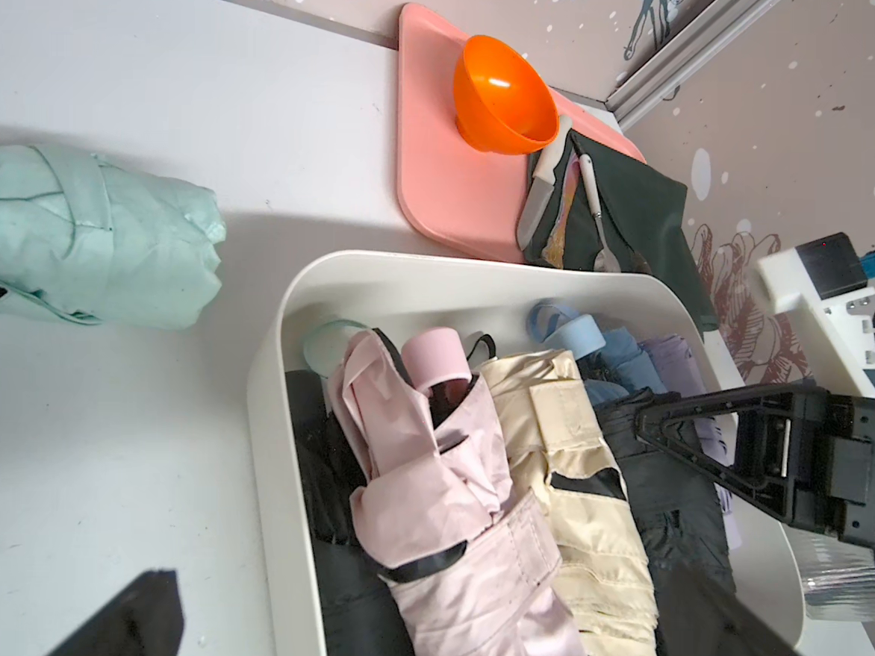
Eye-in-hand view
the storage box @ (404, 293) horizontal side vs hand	left
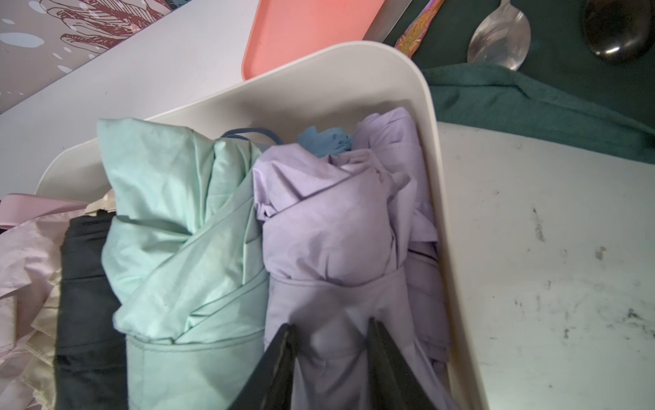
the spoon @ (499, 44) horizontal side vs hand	right
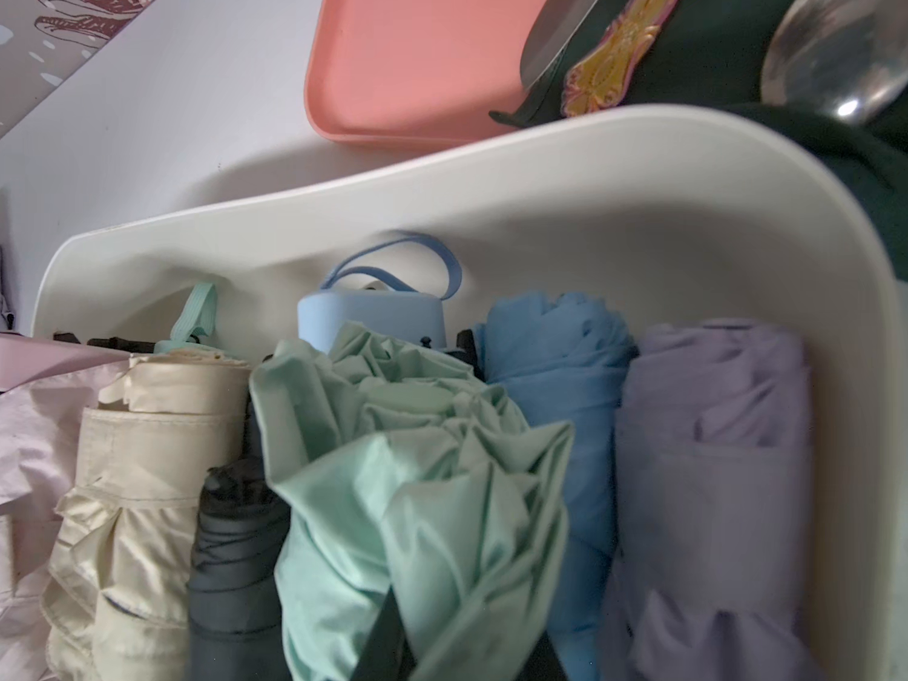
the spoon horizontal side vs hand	right
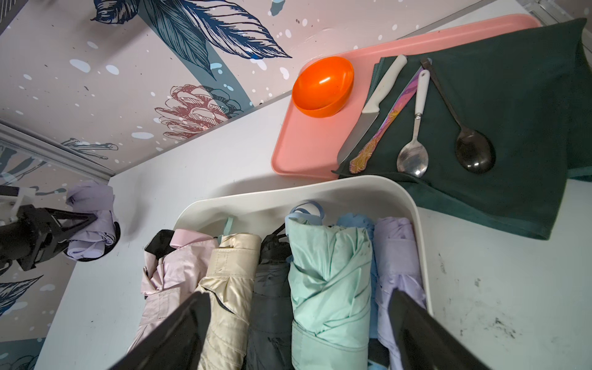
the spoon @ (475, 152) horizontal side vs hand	right
